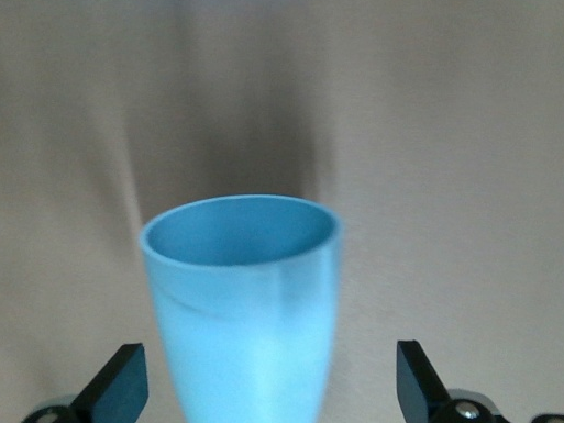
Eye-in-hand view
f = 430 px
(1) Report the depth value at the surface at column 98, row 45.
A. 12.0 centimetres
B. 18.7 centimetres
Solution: B
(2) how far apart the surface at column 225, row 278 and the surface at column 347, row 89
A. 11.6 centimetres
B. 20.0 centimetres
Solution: A
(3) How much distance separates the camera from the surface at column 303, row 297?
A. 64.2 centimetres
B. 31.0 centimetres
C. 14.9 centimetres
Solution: C
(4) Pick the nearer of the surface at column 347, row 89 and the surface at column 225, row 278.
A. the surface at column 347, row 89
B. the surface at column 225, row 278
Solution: B
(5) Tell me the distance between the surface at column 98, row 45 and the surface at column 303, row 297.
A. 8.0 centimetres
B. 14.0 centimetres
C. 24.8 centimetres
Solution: B
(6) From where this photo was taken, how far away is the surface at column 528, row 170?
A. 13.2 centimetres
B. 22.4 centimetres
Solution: B
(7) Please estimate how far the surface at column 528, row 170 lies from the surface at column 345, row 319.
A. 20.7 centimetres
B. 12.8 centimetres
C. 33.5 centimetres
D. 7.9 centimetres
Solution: B
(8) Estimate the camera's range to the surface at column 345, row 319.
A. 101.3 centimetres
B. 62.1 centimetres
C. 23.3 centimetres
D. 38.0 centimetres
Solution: C
